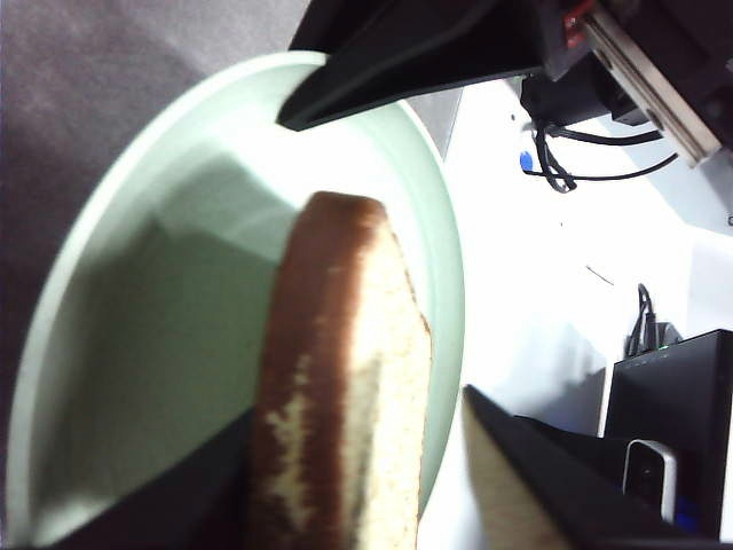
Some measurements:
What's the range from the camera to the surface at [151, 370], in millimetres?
131 millimetres

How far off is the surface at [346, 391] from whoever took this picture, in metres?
0.078 metres

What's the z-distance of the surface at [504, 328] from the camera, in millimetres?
402 millimetres

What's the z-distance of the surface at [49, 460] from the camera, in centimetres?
9.3 centimetres

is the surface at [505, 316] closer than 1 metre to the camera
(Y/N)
Y

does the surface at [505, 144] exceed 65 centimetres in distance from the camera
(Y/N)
N

